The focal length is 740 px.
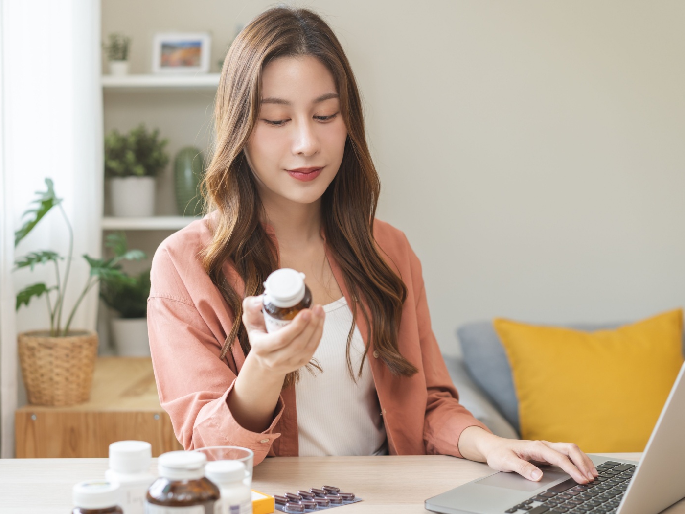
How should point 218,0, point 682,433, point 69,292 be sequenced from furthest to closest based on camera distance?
point 218,0
point 69,292
point 682,433

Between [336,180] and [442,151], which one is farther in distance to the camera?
[442,151]

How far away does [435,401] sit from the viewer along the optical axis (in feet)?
4.59

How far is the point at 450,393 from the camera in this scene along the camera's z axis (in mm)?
1438

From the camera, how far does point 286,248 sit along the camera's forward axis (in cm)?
138

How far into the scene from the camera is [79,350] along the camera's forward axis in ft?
6.51

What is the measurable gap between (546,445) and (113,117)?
2.11 m

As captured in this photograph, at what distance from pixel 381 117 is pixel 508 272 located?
723 mm

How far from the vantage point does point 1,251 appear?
1880 mm

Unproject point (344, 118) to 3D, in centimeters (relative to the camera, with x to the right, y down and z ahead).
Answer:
(0, -23, 125)

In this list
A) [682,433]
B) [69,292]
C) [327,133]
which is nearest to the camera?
[682,433]

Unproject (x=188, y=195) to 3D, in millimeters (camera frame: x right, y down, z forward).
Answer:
(-523, -210, 2518)

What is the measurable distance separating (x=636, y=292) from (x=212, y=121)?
1.62 metres

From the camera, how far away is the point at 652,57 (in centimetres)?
255

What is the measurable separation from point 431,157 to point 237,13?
86cm

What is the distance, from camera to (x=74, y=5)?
7.57 feet

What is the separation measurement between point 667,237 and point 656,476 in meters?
1.97

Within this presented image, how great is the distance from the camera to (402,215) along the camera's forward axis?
2.67m

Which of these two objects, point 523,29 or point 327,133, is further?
point 523,29

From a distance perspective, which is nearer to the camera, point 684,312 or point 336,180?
point 336,180

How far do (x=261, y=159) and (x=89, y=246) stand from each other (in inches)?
52.8

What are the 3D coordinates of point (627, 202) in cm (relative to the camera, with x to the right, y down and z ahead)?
(102, -19, 260)

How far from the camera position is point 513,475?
103 cm
